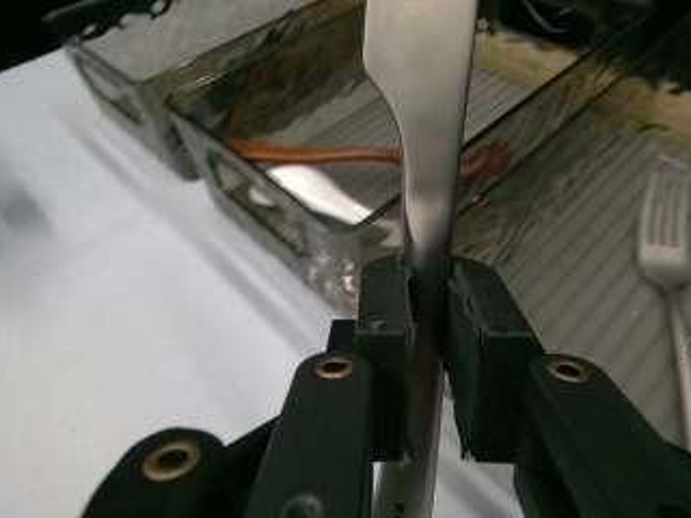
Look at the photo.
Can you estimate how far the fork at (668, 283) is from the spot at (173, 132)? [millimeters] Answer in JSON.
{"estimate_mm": 302}

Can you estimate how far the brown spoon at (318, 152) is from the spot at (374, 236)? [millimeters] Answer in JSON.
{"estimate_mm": 123}

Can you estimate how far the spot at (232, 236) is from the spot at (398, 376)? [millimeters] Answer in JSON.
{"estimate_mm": 240}

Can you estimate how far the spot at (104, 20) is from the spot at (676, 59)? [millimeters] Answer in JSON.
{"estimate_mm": 418}

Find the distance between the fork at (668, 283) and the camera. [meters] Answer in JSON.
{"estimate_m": 0.23}

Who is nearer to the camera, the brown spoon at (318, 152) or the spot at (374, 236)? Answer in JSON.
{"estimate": "spot at (374, 236)"}

